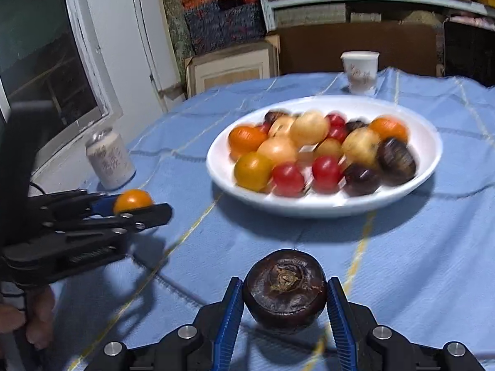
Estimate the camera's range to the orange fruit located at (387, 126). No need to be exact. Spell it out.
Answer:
Twenty-four centimetres.
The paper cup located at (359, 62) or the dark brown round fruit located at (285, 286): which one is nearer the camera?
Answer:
The dark brown round fruit.
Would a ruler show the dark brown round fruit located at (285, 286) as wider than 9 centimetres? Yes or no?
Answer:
No.
